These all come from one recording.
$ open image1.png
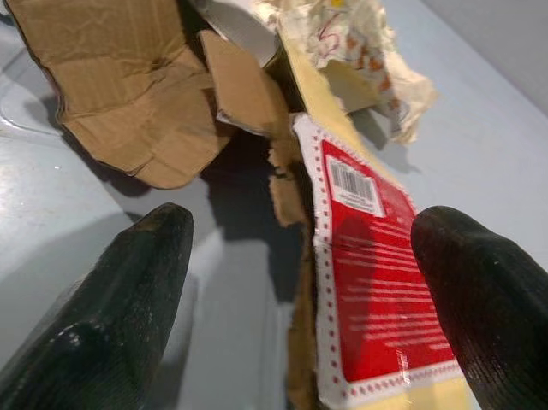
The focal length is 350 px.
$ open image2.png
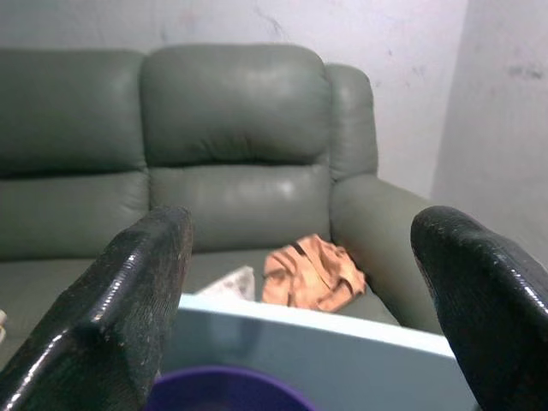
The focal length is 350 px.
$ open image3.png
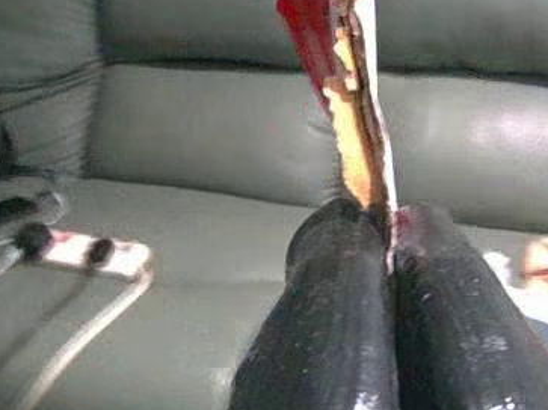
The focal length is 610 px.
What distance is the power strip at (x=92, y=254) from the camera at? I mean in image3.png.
89.1 cm

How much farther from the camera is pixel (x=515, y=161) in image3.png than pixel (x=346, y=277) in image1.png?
82.7 cm

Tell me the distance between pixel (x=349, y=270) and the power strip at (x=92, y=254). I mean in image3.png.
86.3 cm

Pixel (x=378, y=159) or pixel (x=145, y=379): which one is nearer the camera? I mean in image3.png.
Pixel (x=378, y=159)

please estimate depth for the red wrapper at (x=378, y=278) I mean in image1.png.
11.3 cm

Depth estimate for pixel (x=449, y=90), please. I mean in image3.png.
99.3 cm

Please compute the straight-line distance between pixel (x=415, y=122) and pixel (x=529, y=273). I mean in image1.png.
16.2 cm

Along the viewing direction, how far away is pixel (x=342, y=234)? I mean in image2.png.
92.3 cm

